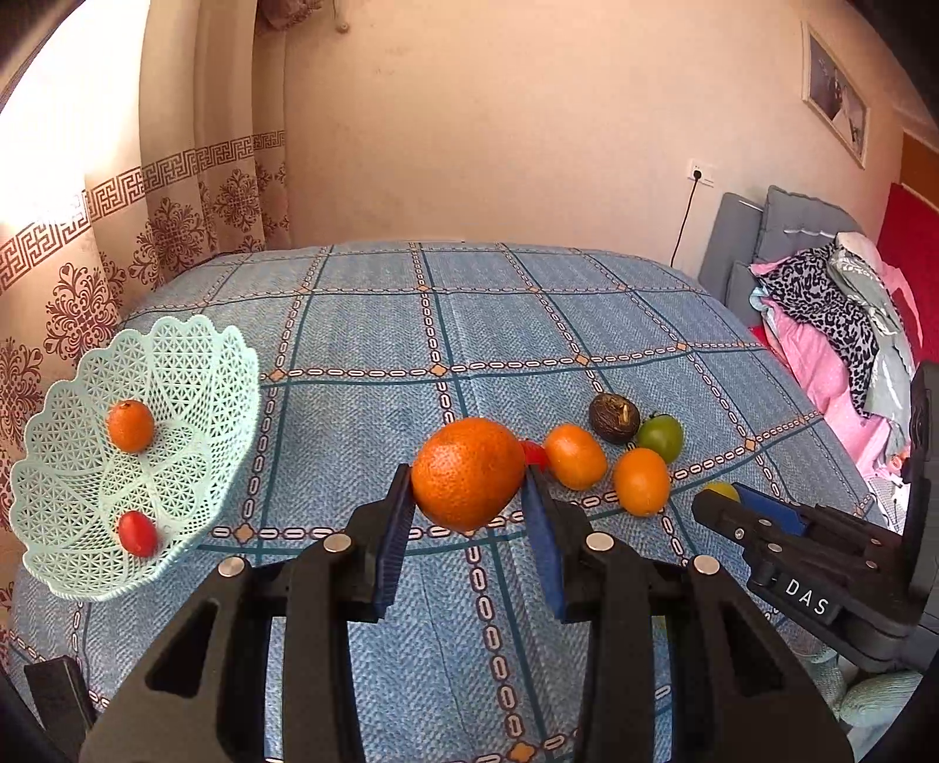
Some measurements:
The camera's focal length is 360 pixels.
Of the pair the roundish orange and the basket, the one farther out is the basket.
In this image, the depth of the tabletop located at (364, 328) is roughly 31.0cm.
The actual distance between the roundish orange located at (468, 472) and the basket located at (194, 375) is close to 23.5cm.
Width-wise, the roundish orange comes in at 3.9cm.
